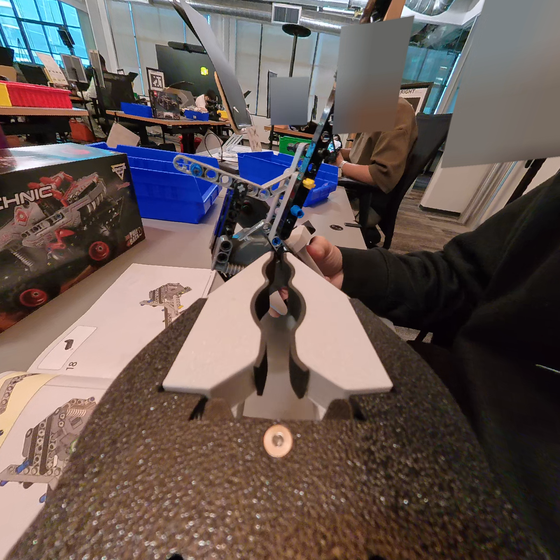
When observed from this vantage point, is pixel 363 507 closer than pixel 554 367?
Yes

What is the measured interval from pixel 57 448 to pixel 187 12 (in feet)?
4.405

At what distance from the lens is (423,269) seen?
1.060 ft

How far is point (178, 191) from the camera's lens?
46.3cm

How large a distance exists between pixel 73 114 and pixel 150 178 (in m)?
1.907

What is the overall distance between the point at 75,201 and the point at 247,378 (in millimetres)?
348

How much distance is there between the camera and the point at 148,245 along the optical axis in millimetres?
415

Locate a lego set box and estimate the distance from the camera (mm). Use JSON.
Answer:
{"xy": [60, 218], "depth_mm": 274}

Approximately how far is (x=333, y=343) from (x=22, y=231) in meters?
0.332

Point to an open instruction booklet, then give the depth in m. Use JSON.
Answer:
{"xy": [121, 318], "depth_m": 0.273}

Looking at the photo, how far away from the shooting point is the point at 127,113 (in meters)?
2.647

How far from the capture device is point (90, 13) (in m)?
4.939

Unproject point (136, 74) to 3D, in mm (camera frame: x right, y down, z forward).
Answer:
(-2527, -3610, 4133)

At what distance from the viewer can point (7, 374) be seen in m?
0.188

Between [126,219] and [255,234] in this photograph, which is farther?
[126,219]

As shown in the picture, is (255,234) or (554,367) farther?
(554,367)

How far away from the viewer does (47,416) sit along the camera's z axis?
16.6 centimetres

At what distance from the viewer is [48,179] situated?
0.255 m

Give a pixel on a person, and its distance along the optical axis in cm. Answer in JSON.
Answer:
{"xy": [382, 151], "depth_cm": 97.3}

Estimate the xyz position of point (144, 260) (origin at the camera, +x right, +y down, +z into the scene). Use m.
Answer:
(-0.217, -0.031, 0.377)
